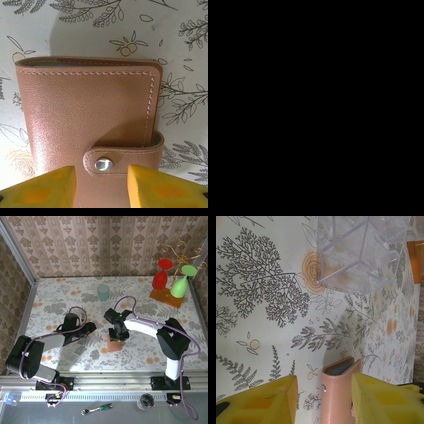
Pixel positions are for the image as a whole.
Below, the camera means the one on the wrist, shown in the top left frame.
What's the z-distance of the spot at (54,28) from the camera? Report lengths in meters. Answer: It's about 0.100 m away.
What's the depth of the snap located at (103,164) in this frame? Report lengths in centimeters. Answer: It's roughly 9.8 cm from the lens.
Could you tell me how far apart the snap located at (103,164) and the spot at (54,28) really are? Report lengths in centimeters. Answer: Approximately 7.8 cm.
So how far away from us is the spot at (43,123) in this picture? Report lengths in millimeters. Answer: 97 mm, roughly.
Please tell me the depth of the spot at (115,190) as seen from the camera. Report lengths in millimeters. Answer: Somewhere near 110 mm.
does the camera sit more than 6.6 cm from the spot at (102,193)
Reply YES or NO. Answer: YES
